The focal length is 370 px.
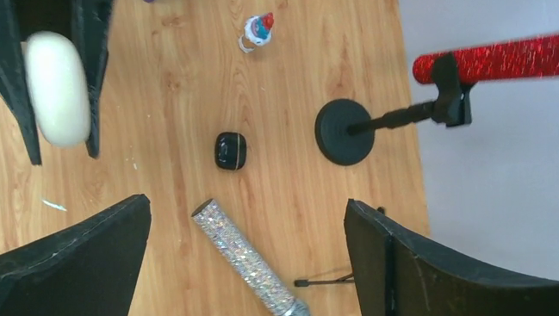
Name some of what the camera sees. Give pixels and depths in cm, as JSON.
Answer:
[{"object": "small black case", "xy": [231, 150], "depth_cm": 51.2}, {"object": "small figurine", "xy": [256, 31], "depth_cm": 50.6}]

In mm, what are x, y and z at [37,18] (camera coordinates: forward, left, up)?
(198, 134, 78)

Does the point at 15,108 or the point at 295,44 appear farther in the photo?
the point at 295,44

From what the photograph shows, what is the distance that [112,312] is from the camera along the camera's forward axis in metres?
0.11

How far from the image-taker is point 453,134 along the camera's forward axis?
0.62 meters

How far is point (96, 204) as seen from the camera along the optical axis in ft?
1.49

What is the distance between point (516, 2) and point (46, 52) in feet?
1.90

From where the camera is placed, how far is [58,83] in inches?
6.32

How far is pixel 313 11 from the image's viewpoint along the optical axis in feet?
2.03

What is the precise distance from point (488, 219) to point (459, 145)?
0.401ft

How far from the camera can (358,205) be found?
134 millimetres

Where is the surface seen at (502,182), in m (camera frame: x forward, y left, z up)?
(0.558, -0.328, -0.037)

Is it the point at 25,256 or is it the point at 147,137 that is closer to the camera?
the point at 25,256

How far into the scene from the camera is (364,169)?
634mm

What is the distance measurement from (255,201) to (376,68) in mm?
325

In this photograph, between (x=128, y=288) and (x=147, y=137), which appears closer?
(x=128, y=288)

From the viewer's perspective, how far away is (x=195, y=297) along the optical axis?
0.50m

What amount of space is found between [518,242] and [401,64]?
0.35 m
